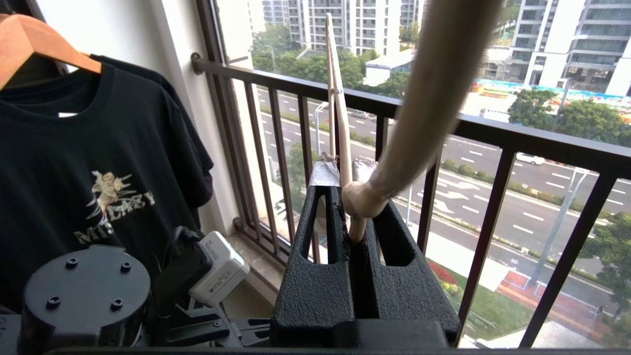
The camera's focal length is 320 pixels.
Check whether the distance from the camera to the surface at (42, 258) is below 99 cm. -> Yes
